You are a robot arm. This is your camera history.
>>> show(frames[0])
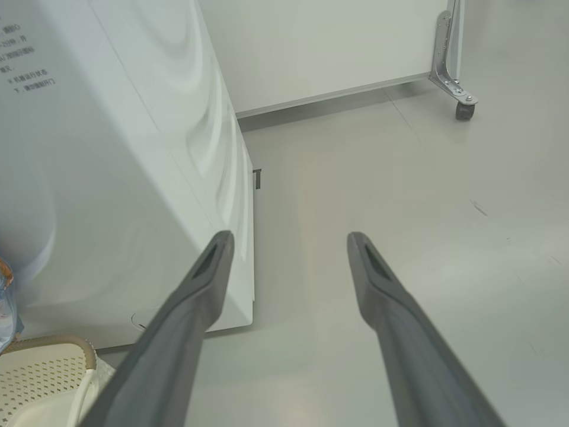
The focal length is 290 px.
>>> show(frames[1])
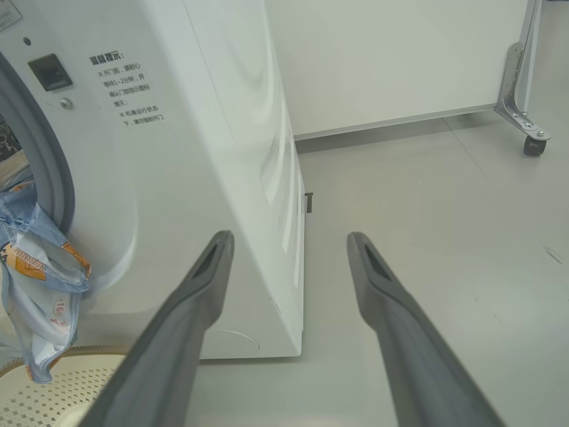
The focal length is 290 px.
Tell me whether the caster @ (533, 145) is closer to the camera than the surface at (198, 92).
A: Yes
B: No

B

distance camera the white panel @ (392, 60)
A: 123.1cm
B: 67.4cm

B

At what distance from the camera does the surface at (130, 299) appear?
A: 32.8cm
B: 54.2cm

A

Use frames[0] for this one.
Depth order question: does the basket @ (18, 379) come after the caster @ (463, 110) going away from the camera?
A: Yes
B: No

B

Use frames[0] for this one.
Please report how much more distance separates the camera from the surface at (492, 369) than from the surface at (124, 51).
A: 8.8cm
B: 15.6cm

B

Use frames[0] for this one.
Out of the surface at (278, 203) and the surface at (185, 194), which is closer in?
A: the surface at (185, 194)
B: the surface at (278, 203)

A

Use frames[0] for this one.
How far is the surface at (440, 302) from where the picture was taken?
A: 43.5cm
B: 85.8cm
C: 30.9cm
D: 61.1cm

A

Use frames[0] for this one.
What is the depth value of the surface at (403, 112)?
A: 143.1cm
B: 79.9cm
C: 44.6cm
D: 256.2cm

B

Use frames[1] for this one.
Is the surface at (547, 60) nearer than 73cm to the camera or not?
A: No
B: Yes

A

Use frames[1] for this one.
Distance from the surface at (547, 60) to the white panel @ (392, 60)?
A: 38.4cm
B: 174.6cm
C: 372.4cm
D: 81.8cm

D

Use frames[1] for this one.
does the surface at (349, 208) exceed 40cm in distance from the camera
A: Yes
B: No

A

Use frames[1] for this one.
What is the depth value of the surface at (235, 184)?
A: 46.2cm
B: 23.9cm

B

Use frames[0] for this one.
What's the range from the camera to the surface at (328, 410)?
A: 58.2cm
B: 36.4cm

B

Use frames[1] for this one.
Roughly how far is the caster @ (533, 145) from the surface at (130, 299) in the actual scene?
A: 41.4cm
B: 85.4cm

B

